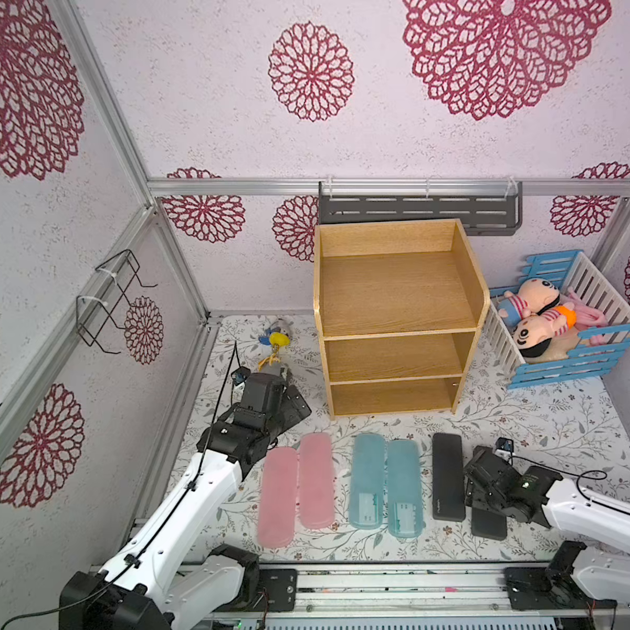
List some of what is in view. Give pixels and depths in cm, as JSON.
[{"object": "pink plush toy", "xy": [587, 316], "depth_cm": 105.2}, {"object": "blue white toy crib", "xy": [563, 318], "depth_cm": 99.7}, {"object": "wooden three-tier shelf", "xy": [401, 309], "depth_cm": 80.5}, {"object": "yellow blue toy figure", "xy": [273, 335], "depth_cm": 113.1}, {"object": "aluminium base rail", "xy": [452, 594], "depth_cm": 76.0}]
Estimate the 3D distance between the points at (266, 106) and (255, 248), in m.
0.370
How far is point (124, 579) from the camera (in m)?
0.404
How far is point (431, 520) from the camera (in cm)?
84.4
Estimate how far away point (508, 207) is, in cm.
94.7
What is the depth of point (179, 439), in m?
0.978
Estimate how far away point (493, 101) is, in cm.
82.9
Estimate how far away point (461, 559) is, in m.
0.799
